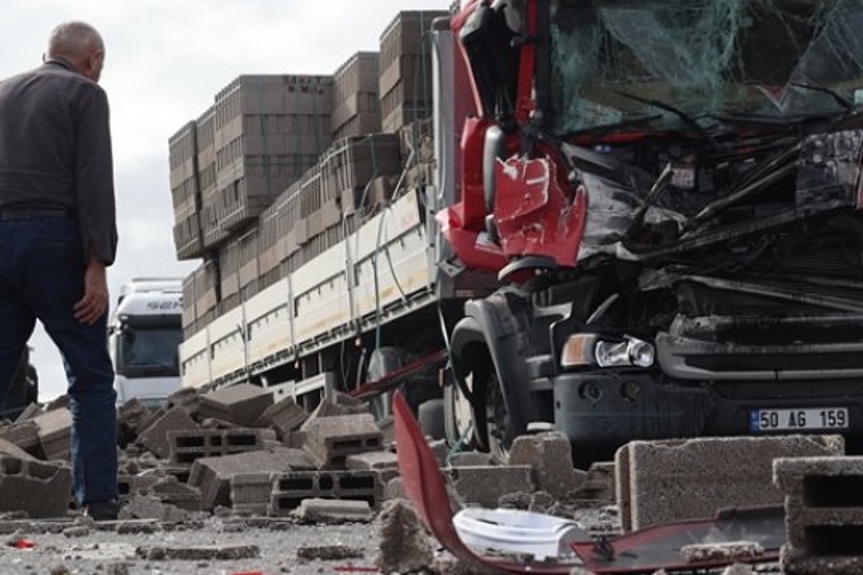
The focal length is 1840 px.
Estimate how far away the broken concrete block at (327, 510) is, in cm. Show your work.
Opposite edges: (292, 510), (375, 512)
Actual size ≈ 40.1 cm
Apparent size = √((375 − 292)² + (512 − 510)²) = 83 px
Depth = focal length × actual size / apparent size = 1840 × 40.1 / 83 = 889.0 cm
